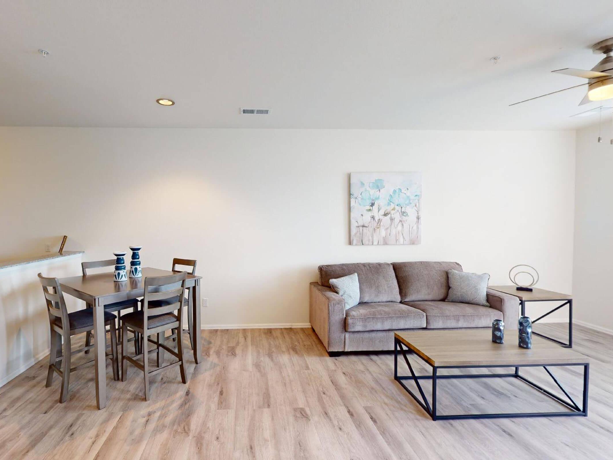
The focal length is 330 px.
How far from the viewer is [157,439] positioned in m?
2.10

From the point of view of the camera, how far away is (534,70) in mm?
2603

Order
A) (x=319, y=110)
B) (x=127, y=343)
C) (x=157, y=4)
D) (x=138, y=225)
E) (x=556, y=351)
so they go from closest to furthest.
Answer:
(x=157, y=4)
(x=556, y=351)
(x=127, y=343)
(x=319, y=110)
(x=138, y=225)

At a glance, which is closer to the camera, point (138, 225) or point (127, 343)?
point (127, 343)

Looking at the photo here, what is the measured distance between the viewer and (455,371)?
299 cm

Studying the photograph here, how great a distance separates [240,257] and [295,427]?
97.2 inches

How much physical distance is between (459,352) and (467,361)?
14 centimetres

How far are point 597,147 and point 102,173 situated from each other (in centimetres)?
630

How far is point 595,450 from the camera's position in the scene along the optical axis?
6.22ft

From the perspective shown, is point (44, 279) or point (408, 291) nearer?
point (44, 279)

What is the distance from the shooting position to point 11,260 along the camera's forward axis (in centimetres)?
423

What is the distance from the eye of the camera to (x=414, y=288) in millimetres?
3936

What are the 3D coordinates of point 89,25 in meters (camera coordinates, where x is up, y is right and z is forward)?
(1.23, -1.30, 2.06)

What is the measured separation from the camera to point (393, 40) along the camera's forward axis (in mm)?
2187

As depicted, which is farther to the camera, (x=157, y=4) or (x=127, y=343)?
(x=127, y=343)

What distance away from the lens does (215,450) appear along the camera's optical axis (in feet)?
6.54

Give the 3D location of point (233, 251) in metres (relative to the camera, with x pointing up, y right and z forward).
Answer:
(-0.27, -0.94, 4.35)

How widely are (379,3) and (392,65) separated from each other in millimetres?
774

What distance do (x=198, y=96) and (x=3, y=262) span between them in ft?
8.51

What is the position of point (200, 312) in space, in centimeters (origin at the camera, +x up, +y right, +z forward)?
(-84, -107, 343)

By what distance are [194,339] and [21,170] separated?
3184 mm

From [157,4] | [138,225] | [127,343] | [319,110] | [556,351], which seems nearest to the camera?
[157,4]

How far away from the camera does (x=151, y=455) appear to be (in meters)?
1.96
